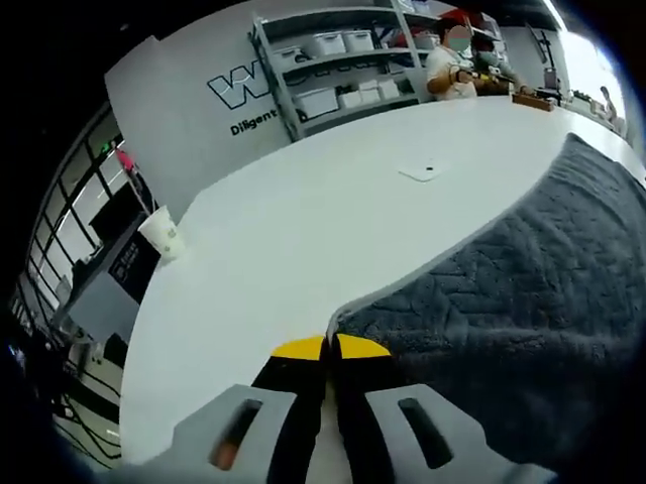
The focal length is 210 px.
Prompt: Please give distance of the surface at column 154, row 188 from the surface at column 314, row 332. Report lengths in millimeters.
Response: ~2538 mm.

Prompt: Please give distance of the surface at column 330, row 313 from the surface at column 425, row 83. Report lengths in millimeters.
Response: ~1690 mm.

Prompt: Please give distance of the surface at column 191, row 140 from the surface at column 208, row 78. Report lengths in millimeters.
Response: ~731 mm.

Prompt: what depth is the surface at column 208, row 78 at
Report lengths in millimeters.
Response: ~1496 mm.

Prompt: Say the depth of the surface at column 358, row 166. Report lengths in millimeters.
Response: ~340 mm.

